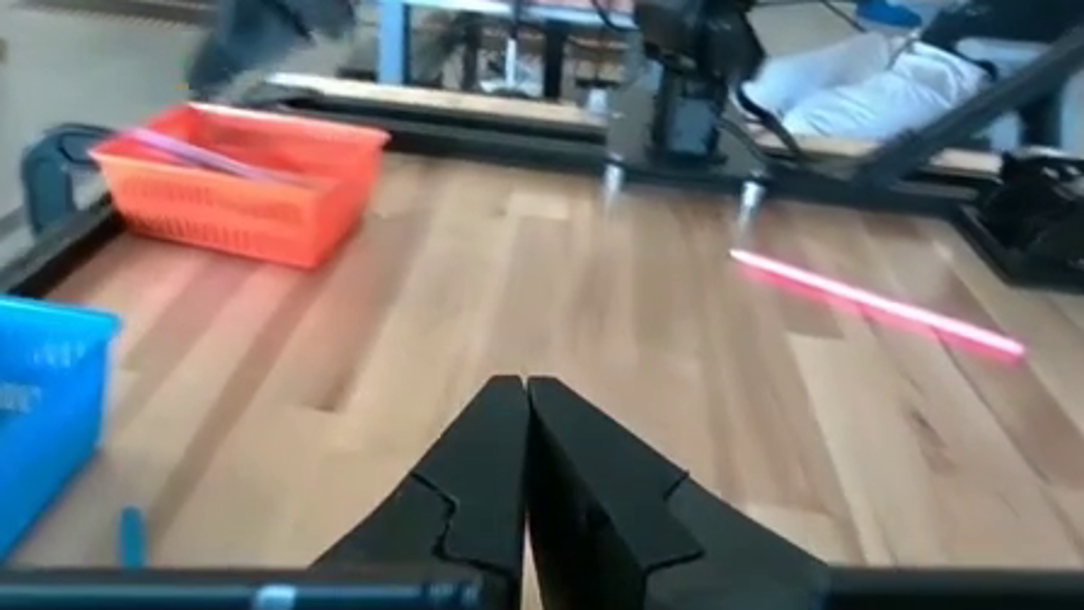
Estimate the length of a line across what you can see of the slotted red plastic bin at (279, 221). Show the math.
Real span ≈ 16.8 cm
Opposite edges: (92, 155), (366, 203)
Apparent span = √((366 - 92)² + (203 - 155)²) = 278 px
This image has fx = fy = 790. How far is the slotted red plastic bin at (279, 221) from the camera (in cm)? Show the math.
Distance from the camera = focal length × real span / apparent span = 790 × 16.8 / 278 = 47.7 cm
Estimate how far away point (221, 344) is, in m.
0.40
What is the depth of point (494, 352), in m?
0.41
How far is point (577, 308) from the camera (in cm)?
45.8
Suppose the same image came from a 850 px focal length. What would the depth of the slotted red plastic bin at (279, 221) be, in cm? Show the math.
Distance from the camera = focal length × real span / apparent span = 850 × 16.8 / 278 = 51.4 cm
